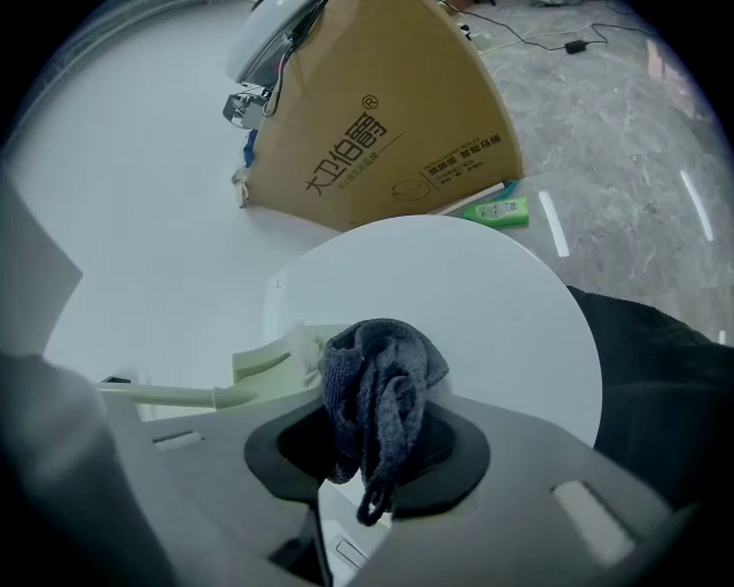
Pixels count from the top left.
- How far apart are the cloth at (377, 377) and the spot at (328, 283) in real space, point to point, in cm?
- 19 centimetres.
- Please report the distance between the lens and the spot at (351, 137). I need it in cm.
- 35 centimetres.
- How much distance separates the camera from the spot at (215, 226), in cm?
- 51 centimetres.
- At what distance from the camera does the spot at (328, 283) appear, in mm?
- 234 millimetres.
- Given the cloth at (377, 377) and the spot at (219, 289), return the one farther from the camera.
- The spot at (219, 289).
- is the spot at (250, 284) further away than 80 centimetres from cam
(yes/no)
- No.
